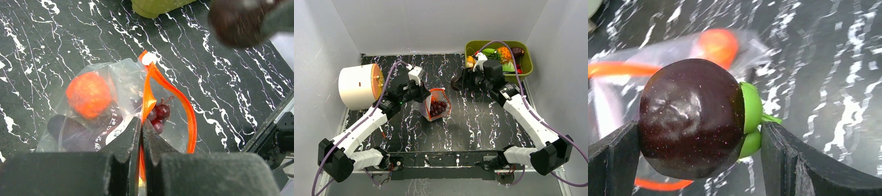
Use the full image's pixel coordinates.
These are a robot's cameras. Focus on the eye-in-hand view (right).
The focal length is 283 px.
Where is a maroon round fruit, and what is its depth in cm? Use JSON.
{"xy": [691, 116], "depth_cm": 12.8}
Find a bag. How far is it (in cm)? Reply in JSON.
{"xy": [637, 74], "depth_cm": 24.5}
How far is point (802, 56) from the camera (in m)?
0.39
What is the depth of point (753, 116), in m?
0.14
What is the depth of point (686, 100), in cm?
13.0
